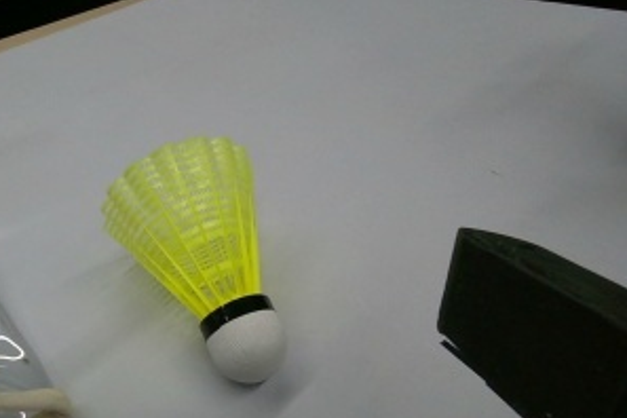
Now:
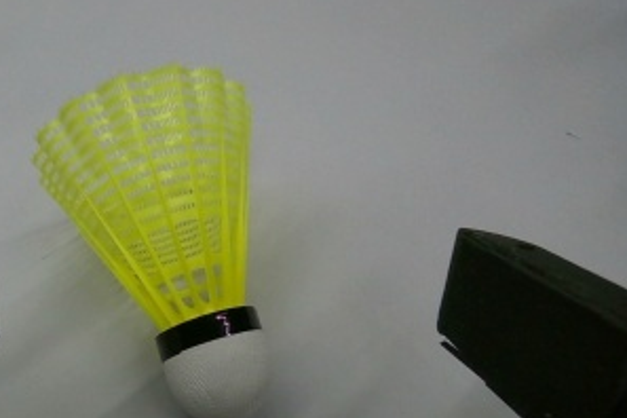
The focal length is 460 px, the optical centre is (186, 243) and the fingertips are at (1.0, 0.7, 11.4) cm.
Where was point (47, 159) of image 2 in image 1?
[114, 206]
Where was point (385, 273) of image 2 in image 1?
[365, 278]
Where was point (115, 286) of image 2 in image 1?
[163, 300]
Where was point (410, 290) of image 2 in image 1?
[386, 288]
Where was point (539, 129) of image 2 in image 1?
[471, 171]
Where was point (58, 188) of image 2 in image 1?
[121, 226]
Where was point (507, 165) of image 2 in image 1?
[449, 198]
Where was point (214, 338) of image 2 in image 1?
[242, 314]
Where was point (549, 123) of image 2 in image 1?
[478, 166]
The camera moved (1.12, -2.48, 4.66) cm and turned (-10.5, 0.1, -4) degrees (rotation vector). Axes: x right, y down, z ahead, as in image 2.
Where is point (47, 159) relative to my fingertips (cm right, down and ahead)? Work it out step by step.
In image 1: (114, 206)
Lens distortion: small
Without the rotation = (114, 206) rotated by (10.5, -0.1, 4) degrees = (117, 114)
Parallax in x = 117 - 47 = 70 px
Pixels from centre = 117 - 186 = -69 px
Depth = (focal length × move right - pixels from centre × move ahead) / parallax = (460 × 1.12 - (-69) × 4.66) / 70 = (515.2 - (-321.54)) / 70 = 836.74 / 70 = 12.0 cm
Right of the camera = (x - centre x) × depth / focal length = (47 - 186) × 12.0 / 460 = -3.6 cm
Down from the camera = (y - centre y) × depth / focal length = (159 - 243) × 12.0 / 460 = -2.2 cm
From the fingertips = (right, down, depth) - fingertips = (-3.6, -2.2, 12.0) - (1.0, 0.7, 11.4) = (-4.6, -2.9, 0.6) cm
Would the fingertips close on that exact spot? no
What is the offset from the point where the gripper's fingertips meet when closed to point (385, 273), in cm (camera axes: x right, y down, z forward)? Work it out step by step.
In image 1: (365, 278)
Lens distortion: small
Without the rotation = (365, 278) rotated by (10.5, -0.1, 4) degrees = (364, 206)
Parallax in y = 206 - 273 = -67 px
Pixels from centre = 206 - 243 = -37 px
Depth = (focal length × move down - pixels from centre × move ahead) / parallax = (460 × (-2.48) - (-37) × 4.66) / (-67) = (-1140.8 - (-172.42)) / (-67) = -968.38 / (-67) = 14.5 cm
Right of the camera = (x - centre x) × depth / focal length = (385 - 186) × 14.5 / 460 = 6.3 cm
Down from the camera = (y - centre y) × depth / focal length = (273 - 243) × 14.5 / 460 = 0.9 cm
From the fingertips = (right, down, depth) - fingertips = (6.3, 0.9, 14.5) - (1.0, 0.7, 11.4) = (5.3, 0.2, 3.1) cm
Would the fingertips close on that exact spot? no
